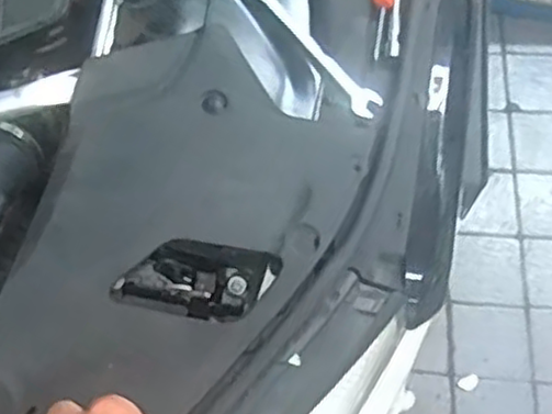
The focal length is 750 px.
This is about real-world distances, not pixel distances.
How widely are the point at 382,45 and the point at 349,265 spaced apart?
0.822 ft

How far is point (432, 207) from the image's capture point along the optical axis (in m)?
0.834

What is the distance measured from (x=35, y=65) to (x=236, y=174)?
280 mm

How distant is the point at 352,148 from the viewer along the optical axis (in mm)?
816

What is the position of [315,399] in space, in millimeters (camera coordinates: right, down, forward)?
(34, 182, 741)

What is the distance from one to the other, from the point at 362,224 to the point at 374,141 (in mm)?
93

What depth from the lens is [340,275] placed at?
780mm

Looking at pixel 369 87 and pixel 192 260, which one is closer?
pixel 192 260

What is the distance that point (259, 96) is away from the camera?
0.799 metres

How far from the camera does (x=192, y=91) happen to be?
786 millimetres

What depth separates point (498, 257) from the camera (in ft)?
5.706

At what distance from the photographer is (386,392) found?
38.59 inches

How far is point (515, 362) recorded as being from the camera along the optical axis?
1.667m

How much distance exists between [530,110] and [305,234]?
125.3 cm

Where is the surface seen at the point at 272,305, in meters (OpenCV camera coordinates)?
(-0.006, 0.096, 0.751)

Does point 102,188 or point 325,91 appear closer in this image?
point 102,188

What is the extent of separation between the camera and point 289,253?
0.765m

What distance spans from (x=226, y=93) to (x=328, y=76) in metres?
0.116

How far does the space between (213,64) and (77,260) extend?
25.6 centimetres

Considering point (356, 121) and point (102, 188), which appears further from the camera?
point (356, 121)

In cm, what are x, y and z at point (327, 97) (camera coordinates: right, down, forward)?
(5.2, -11.8, 82.6)
